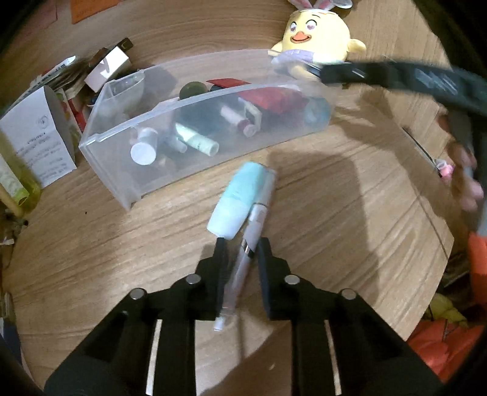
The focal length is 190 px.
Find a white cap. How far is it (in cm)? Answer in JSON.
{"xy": [229, 216], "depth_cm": 13.3}
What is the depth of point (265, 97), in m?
0.14
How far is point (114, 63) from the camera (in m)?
0.17
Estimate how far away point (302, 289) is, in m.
0.07
